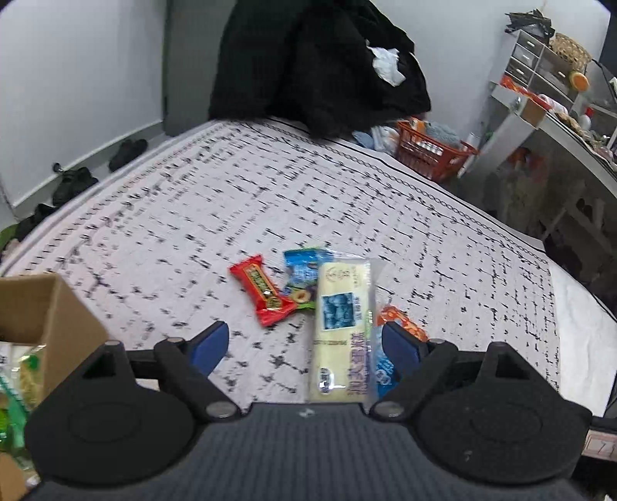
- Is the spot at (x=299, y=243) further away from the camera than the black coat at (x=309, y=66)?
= No
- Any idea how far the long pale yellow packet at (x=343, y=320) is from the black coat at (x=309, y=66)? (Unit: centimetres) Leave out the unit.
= 39.4
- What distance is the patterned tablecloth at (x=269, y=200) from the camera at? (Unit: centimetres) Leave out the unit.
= 34.0
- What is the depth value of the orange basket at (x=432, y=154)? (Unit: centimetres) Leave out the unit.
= 45.3
